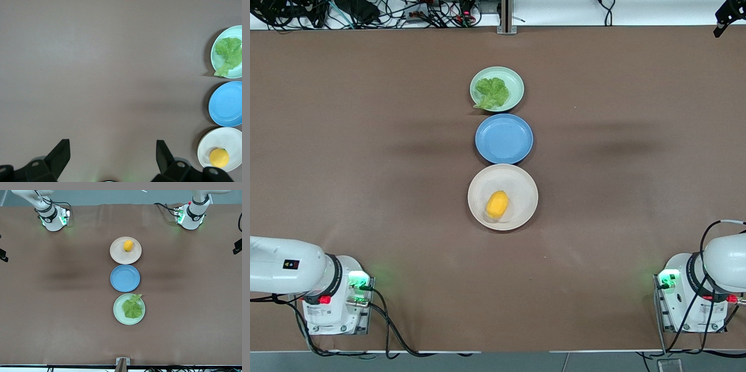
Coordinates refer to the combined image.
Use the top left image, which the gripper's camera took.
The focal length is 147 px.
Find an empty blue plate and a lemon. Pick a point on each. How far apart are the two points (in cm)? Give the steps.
Empty blue plate: at (227, 104), depth ≈ 62.4 cm
Lemon: at (219, 157), depth ≈ 62.9 cm
Offset across the image ≈ 23.3 cm
Depth offset = 62.9 - 62.4 = 0.5 cm
Total distance = sqrt(offset across the image^2 + depth offset^2) = sqrt(23.3^2 + 0.5^2) = 23.3 cm
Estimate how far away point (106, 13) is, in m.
0.552
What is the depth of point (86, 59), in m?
0.584
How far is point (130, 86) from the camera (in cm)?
60.7
